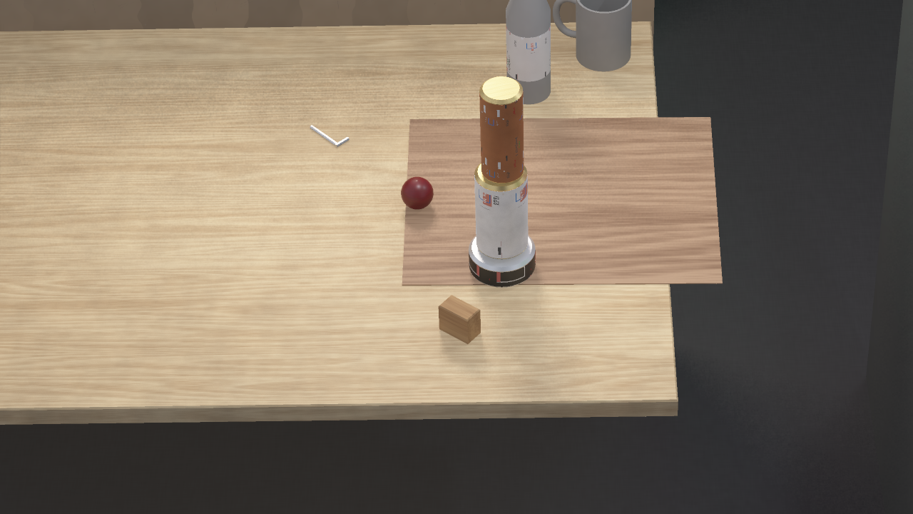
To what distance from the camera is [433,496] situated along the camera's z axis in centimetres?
442.6

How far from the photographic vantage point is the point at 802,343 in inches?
183.15

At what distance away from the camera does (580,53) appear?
4030 mm

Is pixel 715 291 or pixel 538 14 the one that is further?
pixel 715 291

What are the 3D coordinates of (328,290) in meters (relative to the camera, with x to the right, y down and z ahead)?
(-0.163, 0.042, 3.713)

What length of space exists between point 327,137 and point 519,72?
274mm

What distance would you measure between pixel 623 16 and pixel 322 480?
0.930 meters

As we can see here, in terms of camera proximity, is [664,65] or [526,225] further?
[664,65]

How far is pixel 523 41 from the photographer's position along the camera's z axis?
390.7cm

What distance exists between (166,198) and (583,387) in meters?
0.650

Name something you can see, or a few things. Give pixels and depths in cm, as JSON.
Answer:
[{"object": "block", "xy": [459, 319], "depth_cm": 361.3}, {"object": "can", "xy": [501, 215], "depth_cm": 363.9}]

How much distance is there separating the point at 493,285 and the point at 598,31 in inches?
18.40

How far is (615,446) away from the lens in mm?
4494

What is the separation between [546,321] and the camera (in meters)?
3.661

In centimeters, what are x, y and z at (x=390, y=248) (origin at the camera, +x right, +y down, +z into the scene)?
(-8.5, -1.2, 376.9)

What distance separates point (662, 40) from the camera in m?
5.238

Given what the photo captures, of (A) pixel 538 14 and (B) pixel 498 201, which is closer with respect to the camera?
(B) pixel 498 201

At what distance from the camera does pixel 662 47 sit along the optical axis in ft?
17.136
